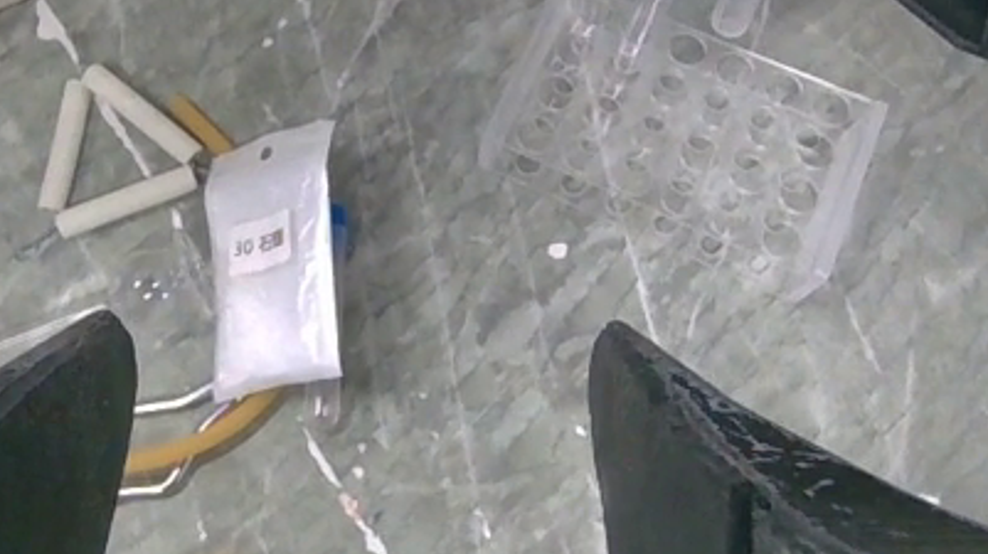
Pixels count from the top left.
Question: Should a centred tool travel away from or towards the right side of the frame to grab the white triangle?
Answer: away from

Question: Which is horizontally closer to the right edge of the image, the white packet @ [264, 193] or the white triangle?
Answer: the white packet

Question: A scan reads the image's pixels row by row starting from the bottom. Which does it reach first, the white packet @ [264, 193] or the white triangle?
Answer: the white packet

